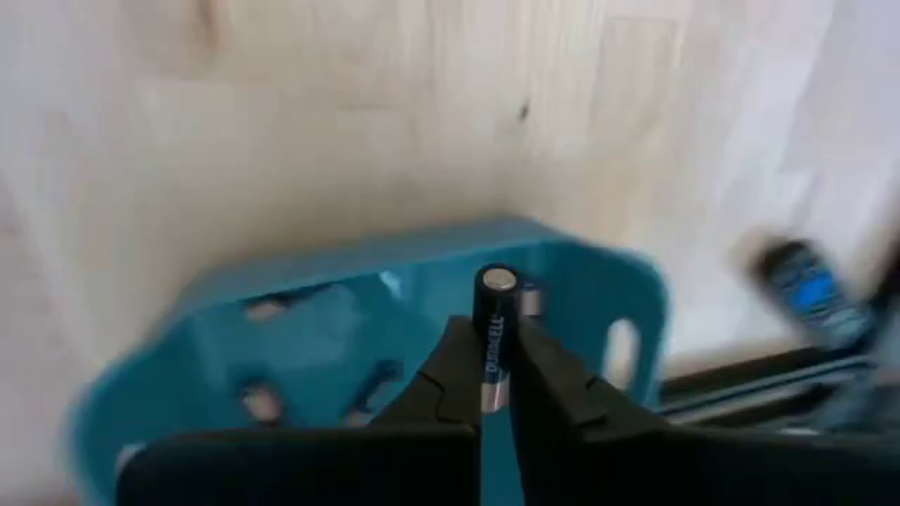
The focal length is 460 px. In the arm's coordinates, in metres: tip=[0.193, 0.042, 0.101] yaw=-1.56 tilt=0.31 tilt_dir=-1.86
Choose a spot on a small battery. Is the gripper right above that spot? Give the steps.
Small battery: at (498, 281)
Where the gripper would land: (404, 190)
Offset right in the image ≈ -0.004 m
Offset up in the image ≈ 0.018 m (measured in the arm's xy plane; from this camera angle, the point appears below the landing spot)
Image right, in the arm's axes = (cos(yaw), sin(yaw)) = (cos(-1.56), sin(-1.56)) = (0.011, -1.000)
Image up, in the arm's axes = (-sin(yaw), cos(yaw)) = (1.000, 0.011)
Move = offset right * image right + offset up * image up = -0.004 * (0.011, -1.000) + 0.018 * (1.000, 0.011) = (0.018, 0.004) m
Target = tip + move = (0.193, 0.042) + (0.018, 0.004) = (0.211, 0.046) m
Length of the move = sqrt(0.018^2 + 0.004^2) = 0.018 m
Lined up (within 0.02 m)? 0.018 < 0.02, so yes
